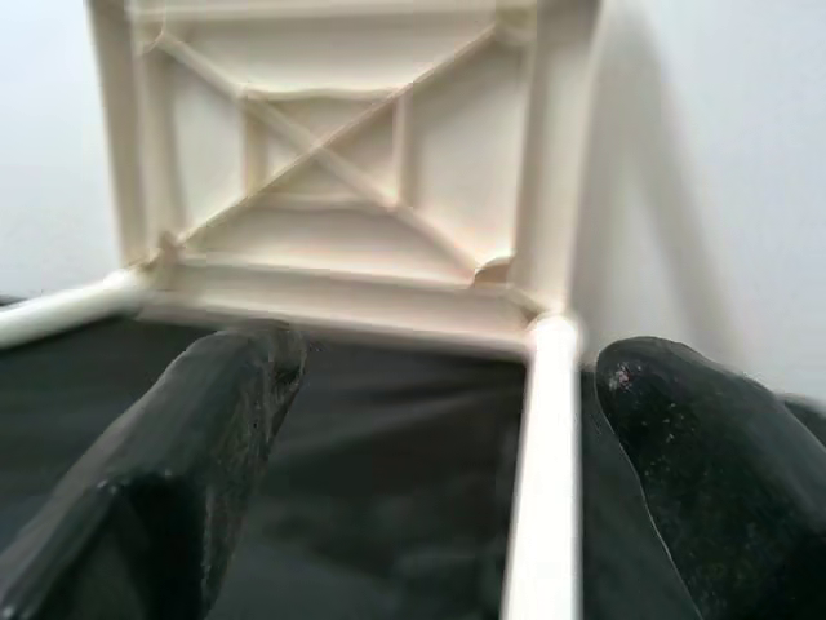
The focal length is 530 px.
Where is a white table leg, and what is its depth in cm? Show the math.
Location: (542, 479)
Endpoints: (518, 466), (580, 466)
Size in the image = 580 - 518 = 62 px
True size ≈ 2.9 cm
Distance from the camera = focal length × true size / size in the image = 530 × 2.9 / 62 = 24.8 cm
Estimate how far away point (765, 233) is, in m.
0.453
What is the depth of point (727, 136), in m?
0.446
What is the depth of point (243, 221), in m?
0.511
